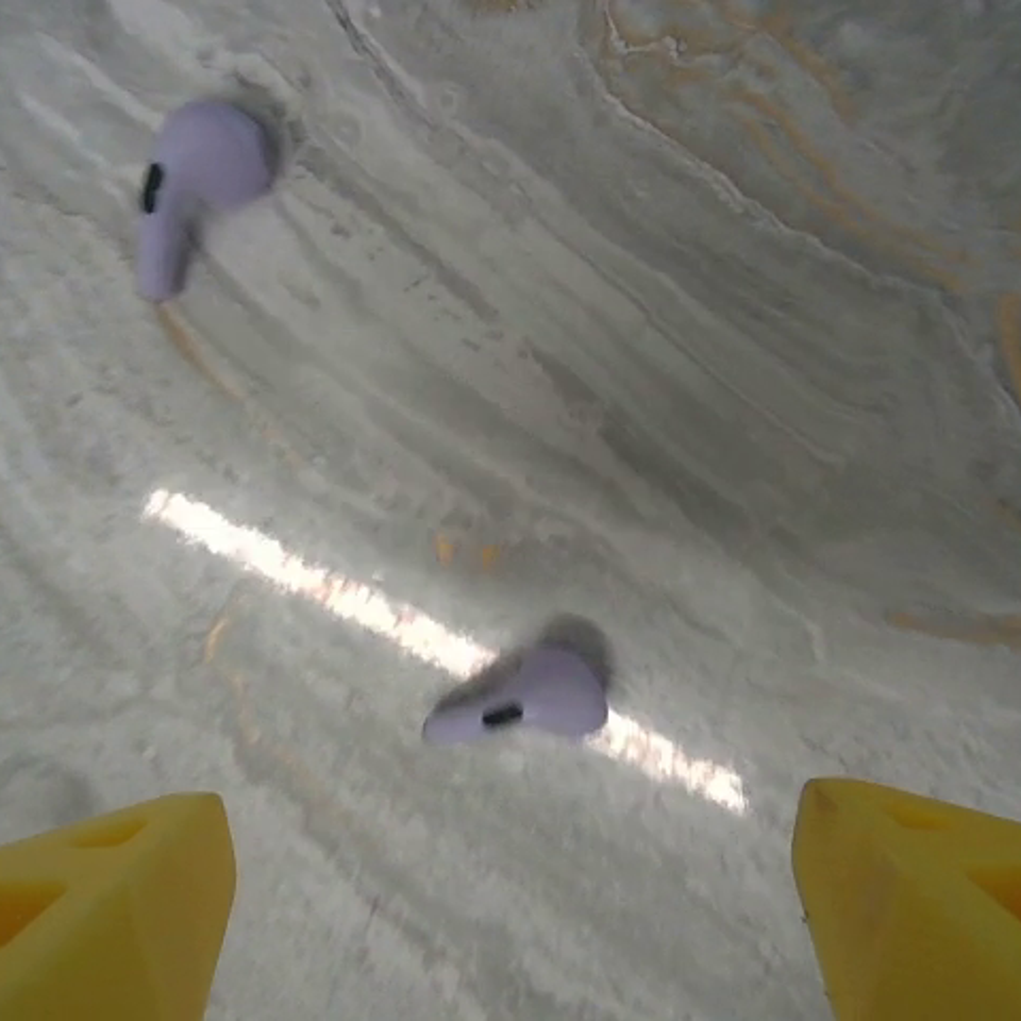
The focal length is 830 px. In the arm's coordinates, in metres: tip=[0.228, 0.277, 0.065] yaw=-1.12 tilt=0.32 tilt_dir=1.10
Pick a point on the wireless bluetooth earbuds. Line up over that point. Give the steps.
Wireless bluetooth earbuds: at (524, 696)
Where the gripper would land: (561, 683)
Error right in the picture ≈ -0.006 m
Error up in the picture ≈ -0.001 m
Picture right, in the arm's axes = (cos(yaw), sin(yaw)) = (cos(-1.12), sin(-1.12)) = (0.436, -0.900)
Picture up, in the arm's axes = (-sin(yaw), cos(yaw)) = (0.900, 0.436)
Move = error right · picture right + error up · picture up = -0.006 · (0.436, -0.900) + (-0.001) · (0.900, 0.436) = (-0.004, 0.005) m
Goal = tip + move = (0.228, 0.277) + (-0.004, 0.005) = (0.224, 0.282) m
Length of the move = √((-0.004)² + 0.005²) = 0.006 m
Lined up before moving (within 0.02 m)? 0.006 < 0.02, so yes
